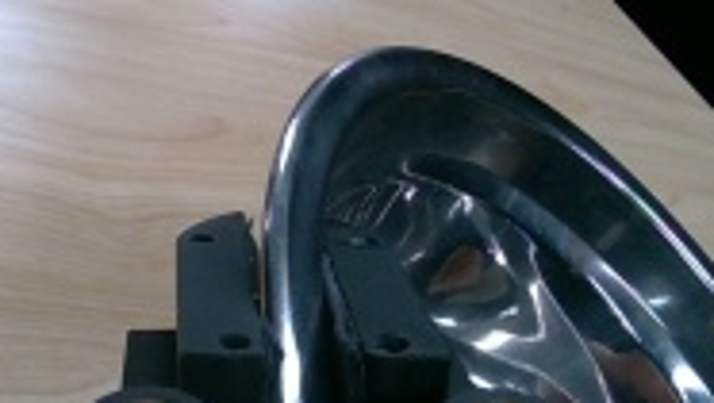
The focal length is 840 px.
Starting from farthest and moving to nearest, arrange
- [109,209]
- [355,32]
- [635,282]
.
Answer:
1. [355,32]
2. [109,209]
3. [635,282]

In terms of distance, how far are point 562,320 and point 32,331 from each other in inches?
4.54

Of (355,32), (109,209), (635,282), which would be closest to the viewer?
(635,282)

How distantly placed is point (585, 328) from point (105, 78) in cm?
15.8

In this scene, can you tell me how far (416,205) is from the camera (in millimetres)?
178

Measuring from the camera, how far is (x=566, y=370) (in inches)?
7.25

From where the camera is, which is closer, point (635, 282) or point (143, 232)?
point (635, 282)

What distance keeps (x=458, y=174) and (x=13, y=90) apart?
129mm

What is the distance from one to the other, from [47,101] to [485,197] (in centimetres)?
12.7

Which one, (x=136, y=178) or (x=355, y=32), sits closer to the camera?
(x=136, y=178)

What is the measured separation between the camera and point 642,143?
0.48 metres

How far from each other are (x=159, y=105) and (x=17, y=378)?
0.12m

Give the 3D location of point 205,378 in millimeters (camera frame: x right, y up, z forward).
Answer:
(-14, -17, 76)

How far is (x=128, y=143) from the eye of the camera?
23.9 centimetres

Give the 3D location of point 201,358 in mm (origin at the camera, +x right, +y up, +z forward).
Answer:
(-14, -15, 76)

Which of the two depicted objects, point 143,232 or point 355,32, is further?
point 355,32

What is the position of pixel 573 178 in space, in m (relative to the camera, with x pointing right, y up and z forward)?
(0.045, 0.005, 0.189)

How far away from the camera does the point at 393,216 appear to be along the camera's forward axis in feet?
0.57

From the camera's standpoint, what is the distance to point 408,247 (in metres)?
0.18

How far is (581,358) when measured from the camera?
0.19m

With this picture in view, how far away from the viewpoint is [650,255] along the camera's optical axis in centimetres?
19.1

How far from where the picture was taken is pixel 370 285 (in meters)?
0.09
